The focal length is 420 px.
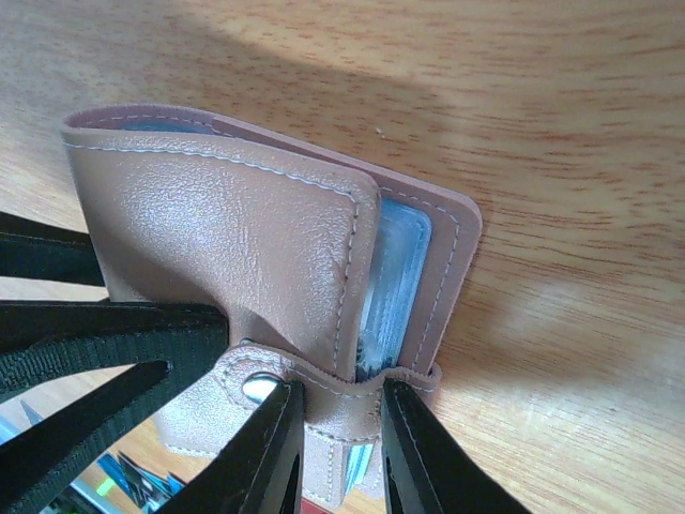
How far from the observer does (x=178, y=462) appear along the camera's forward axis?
0.223 m

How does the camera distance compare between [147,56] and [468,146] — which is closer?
[468,146]

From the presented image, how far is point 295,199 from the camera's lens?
2.89 inches

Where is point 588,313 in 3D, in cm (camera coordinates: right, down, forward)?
(4.2, 1.0, 7.0)

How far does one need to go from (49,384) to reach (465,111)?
0.327 metres

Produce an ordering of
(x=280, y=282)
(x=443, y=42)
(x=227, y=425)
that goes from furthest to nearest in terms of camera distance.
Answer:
(x=227, y=425), (x=280, y=282), (x=443, y=42)

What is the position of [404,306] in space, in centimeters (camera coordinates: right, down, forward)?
(1.3, 1.1, 8.5)

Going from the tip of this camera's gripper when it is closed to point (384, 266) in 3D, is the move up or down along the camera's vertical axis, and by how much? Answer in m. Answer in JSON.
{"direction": "up", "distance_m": 0.032}

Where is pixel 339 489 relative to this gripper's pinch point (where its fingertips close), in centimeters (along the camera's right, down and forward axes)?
(-0.1, 2.9, 1.5)

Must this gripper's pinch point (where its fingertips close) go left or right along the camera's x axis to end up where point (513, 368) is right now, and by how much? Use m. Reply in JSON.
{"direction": "right", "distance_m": 0.034}

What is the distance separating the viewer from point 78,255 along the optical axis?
0.100 meters

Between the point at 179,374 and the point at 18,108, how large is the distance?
0.102 m

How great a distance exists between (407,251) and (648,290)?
38mm

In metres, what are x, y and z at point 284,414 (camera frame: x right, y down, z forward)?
(-0.010, 0.029, 0.076)

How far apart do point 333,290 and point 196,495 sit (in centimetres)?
3.9

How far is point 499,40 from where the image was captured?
5.8 cm

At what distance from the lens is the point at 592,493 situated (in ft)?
0.292

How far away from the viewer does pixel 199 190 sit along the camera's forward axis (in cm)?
8.0

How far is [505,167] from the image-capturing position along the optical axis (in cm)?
6.6

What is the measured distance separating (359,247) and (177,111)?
48mm

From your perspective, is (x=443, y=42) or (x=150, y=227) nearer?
(x=443, y=42)

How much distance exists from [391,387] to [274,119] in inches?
2.34

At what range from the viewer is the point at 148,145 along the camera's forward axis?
0.078m

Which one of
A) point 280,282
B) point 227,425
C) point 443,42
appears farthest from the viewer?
point 227,425

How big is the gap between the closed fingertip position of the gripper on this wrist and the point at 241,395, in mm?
24

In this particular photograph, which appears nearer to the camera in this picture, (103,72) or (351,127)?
(351,127)

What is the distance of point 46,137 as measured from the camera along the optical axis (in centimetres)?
12.9
